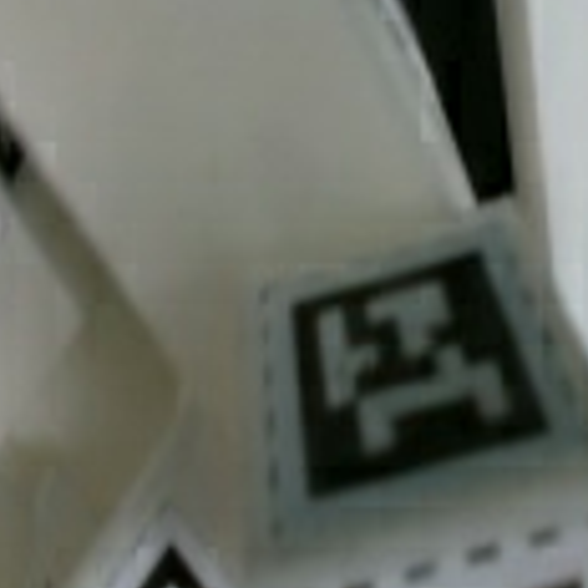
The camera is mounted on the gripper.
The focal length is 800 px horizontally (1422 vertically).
- What's the depth of pixel (306,53) in this frame? (Unit: cm) Reply in plain English.
- Estimated at 8 centimeters.
- Tell me the distance from the camera to pixel (397,108). (Unit: cm) Reply in plain English.
- 8 centimeters from the camera.
- Tell me the distance between pixel (306,53) and pixel (119,139). (Unit: cm) Reply in plain English.
- Around 2 centimeters.
- From the camera, how far is pixel (519,565)? (Unit: cm) Reply in plain English.
- Depth: 6 centimeters.
- Is pixel (119,139) more distant from the camera than 21 centimeters? Answer yes or no.
- no
- Which one is more in the foreground, pixel (413,139) or pixel (73,362)? Reply in plain English.
- Looks like pixel (413,139).
